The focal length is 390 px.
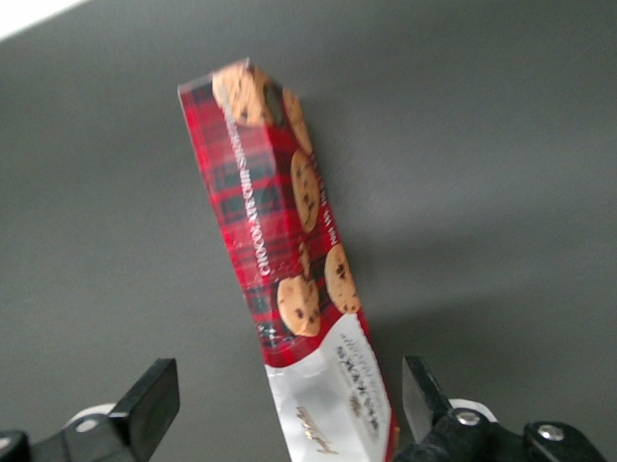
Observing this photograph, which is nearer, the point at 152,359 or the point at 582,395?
the point at 582,395

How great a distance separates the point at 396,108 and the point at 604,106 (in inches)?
4.51

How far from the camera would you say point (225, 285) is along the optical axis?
26.6cm

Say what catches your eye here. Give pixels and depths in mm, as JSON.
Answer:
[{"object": "box", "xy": [284, 250], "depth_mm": 179}]

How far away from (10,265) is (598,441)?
1.380 feet

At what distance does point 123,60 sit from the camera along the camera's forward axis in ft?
0.887

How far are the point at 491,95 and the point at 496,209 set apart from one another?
0.067 metres

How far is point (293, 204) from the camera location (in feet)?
0.621

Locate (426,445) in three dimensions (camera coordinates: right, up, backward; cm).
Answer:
(2.7, -4.8, -8.6)

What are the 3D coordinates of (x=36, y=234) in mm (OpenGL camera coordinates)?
(-205, -3, -294)

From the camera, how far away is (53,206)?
0.949ft

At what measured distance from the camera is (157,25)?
0.264 m

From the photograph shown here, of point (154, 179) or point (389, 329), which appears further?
point (154, 179)

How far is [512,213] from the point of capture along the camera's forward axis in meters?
0.226

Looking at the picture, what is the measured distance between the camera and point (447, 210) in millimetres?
233

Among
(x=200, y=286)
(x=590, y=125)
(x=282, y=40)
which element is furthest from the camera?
(x=200, y=286)

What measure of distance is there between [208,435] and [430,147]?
248mm

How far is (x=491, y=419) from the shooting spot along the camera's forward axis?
4.04 inches
